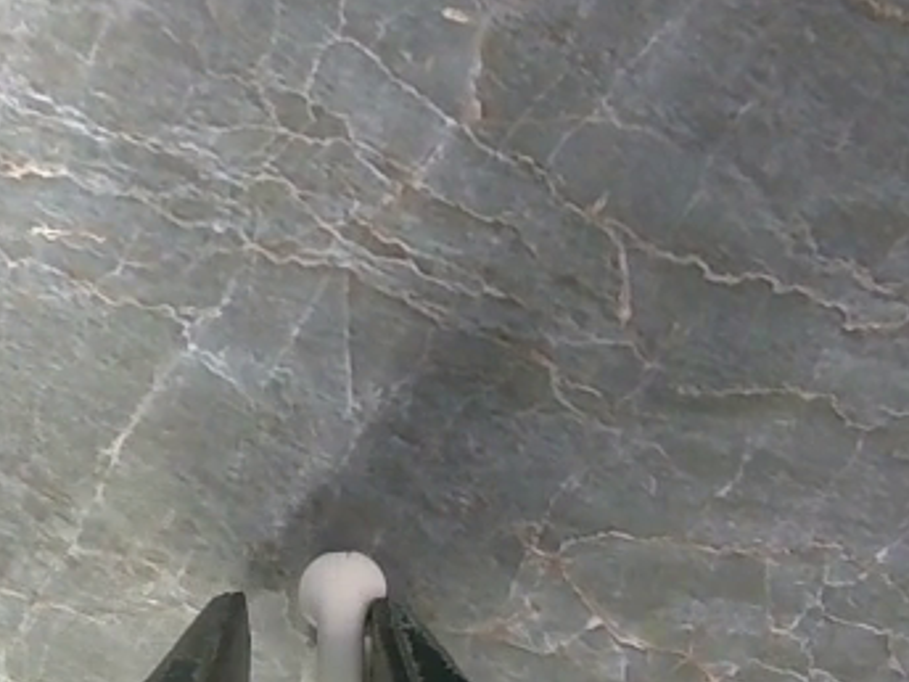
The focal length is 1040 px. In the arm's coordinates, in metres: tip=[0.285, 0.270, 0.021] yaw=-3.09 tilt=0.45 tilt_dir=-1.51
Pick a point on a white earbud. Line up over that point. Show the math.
White earbud: pixel (342, 582)
Spot straight below the gripper: (309, 602)
Gap right in the picture ~ 0.004 m
Gap up in the picture ~ 0.003 m
Picture right, in the arm's axes = (cos(yaw), sin(yaw)) = (cos(-3.09), sin(-3.09)) = (-0.999, -0.052)
Picture up, in the arm's axes = (-sin(yaw), cos(yaw)) = (0.052, -0.999)
Move = gap right * picture right + gap up * picture up = 0.004 * (-0.999, -0.052) + 0.003 * (0.052, -0.999) = (-0.004, -0.003) m
Target = tip + move = (0.285, 0.270) + (-0.004, -0.003) = (0.281, 0.267) m
Distance to move = sqrt((-0.004)**2 + (-0.003)**2) = 0.005 m
Already lined up (within 0.02 m)? 0.005 < 0.02, so yes
